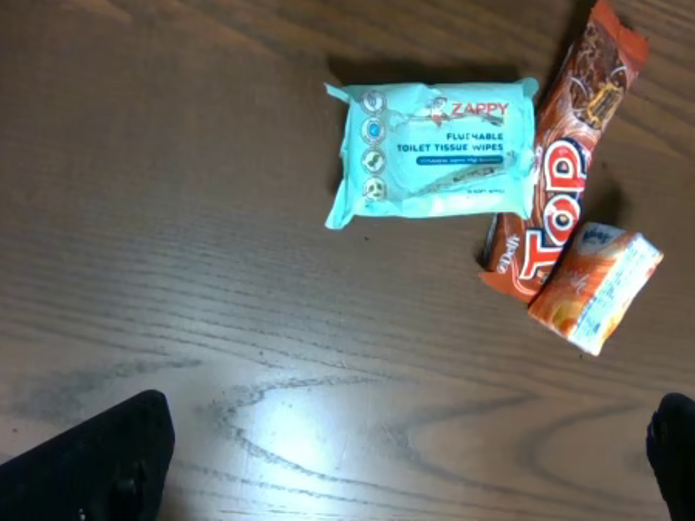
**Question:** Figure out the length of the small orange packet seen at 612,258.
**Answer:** It's 0.071m long.

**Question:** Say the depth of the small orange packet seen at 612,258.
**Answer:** Estimated at 0.285m.

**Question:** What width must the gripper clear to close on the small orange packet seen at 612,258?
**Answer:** Around 0.046m across.

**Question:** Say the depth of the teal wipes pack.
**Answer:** Maybe 0.274m.

